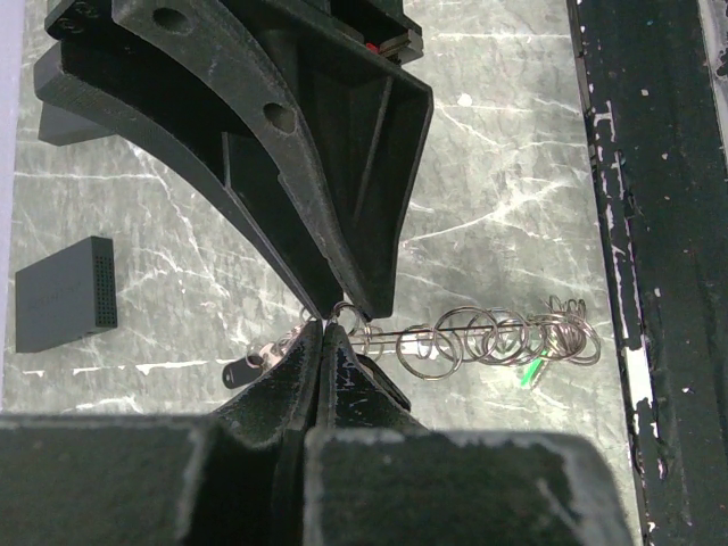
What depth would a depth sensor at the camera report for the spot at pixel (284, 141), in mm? 131 mm
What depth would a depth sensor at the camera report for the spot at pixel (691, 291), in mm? 271 mm
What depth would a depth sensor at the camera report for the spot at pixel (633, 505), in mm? 274 mm
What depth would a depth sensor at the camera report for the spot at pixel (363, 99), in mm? 153 mm
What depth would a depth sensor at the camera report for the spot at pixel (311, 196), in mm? 142 mm
